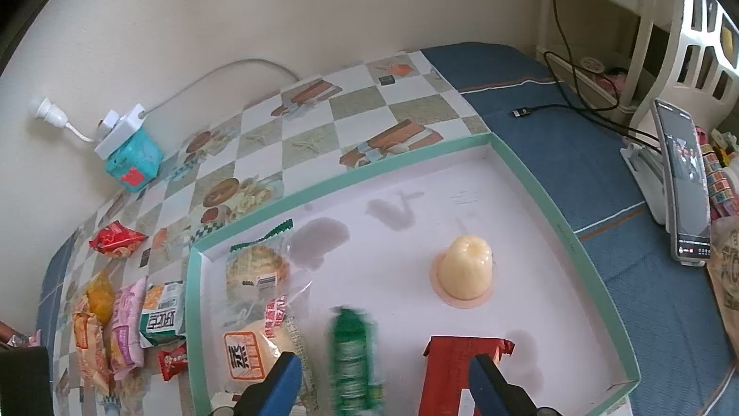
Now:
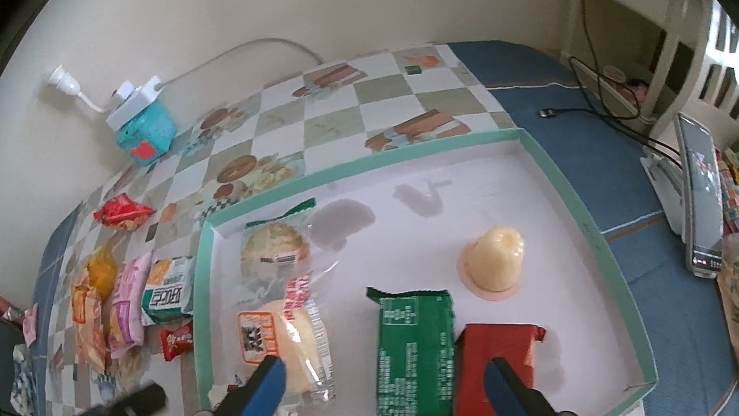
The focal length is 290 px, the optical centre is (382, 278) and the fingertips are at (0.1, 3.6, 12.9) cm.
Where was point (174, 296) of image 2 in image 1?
[168, 319]
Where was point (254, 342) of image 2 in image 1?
[240, 359]
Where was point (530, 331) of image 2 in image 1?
[496, 343]
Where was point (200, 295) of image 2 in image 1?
[191, 317]
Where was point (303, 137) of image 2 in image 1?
[281, 157]
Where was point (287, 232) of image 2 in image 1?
[267, 254]
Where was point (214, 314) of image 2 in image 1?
[205, 335]
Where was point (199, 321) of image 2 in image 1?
[192, 342]
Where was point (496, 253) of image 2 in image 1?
[462, 262]
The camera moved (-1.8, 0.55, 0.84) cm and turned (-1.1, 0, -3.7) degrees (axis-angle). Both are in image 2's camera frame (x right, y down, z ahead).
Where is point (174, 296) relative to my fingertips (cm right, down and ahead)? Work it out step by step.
In image 1: (168, 319)
Lens distortion: too large to triangulate
Depth by eye ≈ 19.2 cm
Right of the camera ≈ -16.9 cm
Down from the camera ≈ 1.4 cm
Offset = (right, down, depth) - fingertips = (-16.9, 1.4, 19.2) - (0.1, 3.6, 12.9) = (-17.0, -2.2, 6.3) cm
If I closed now, would that point be between the fingertips? no
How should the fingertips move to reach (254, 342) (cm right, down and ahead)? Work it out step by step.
In image 1: (240, 359)
Lens distortion: too large to triangulate
Depth by eye ≈ 14.2 cm
Right of the camera ≈ -6.8 cm
Down from the camera ≈ 3.4 cm
Offset = (right, down, depth) - fingertips = (-6.8, 3.4, 14.2) - (0.1, 3.6, 12.9) = (-6.9, -0.2, 1.3) cm
If I closed now, would that point be between the fingertips? no
